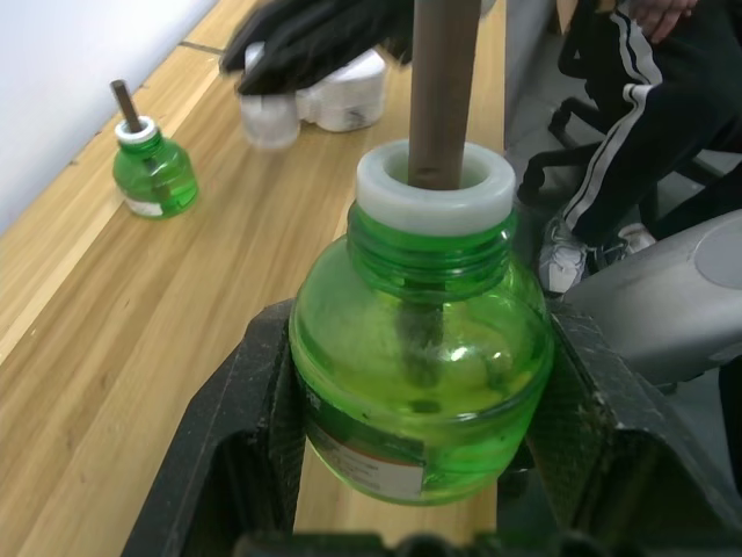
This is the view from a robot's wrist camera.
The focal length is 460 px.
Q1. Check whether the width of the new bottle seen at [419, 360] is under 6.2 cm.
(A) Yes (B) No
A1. A

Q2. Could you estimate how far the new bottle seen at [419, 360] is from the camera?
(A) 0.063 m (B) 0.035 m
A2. A

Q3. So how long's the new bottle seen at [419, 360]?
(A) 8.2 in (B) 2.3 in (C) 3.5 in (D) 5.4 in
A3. B

